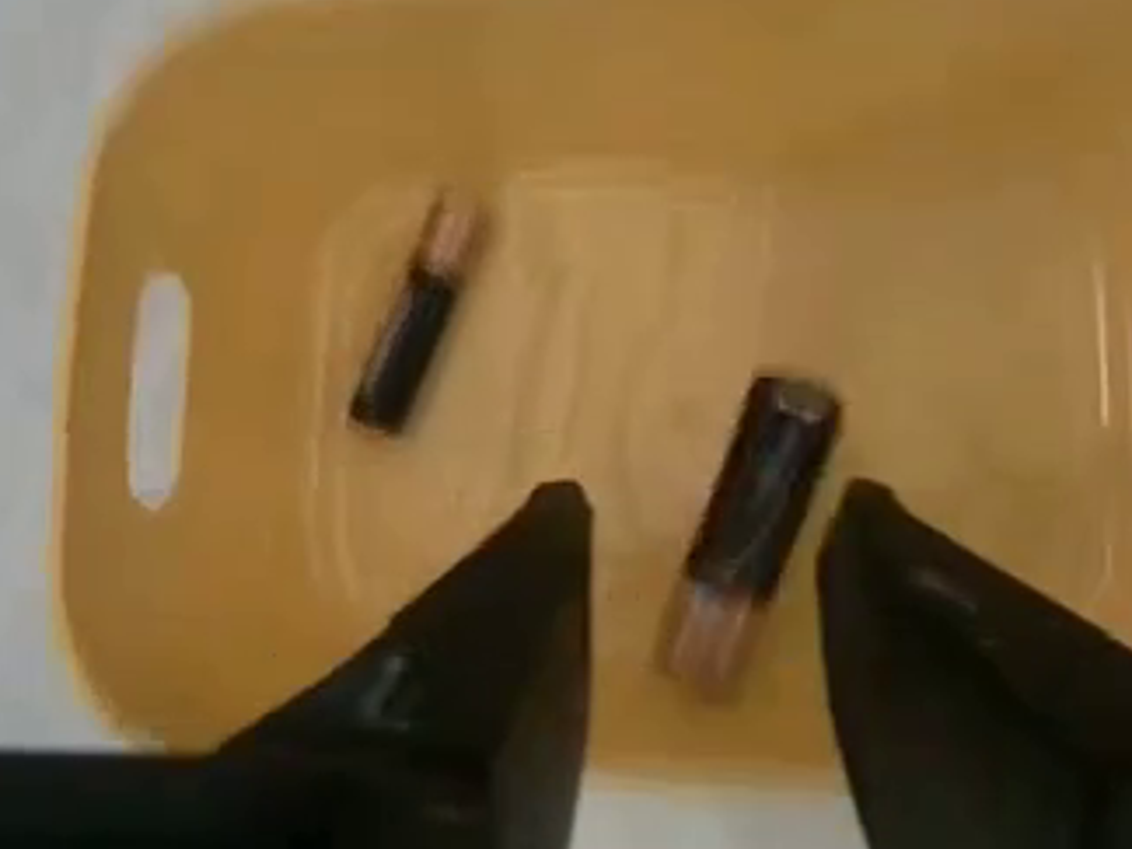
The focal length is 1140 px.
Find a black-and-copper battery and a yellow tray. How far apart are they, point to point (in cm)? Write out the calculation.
Black-and-copper battery: at (791, 410), depth ≈ 17.2 cm
Yellow tray: at (917, 172), depth ≈ 18.5 cm
Gap across the image ≈ 4.5 cm
Depth gap = 18.5 − 17.2 = 1.3 cm
Straight-line distance = √(gap across the image² + depth gap²) = √(4.5² + 1.3²) = 4.7 cm
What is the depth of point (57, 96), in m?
0.224
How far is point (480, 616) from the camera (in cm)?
7.6
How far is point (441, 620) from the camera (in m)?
0.076
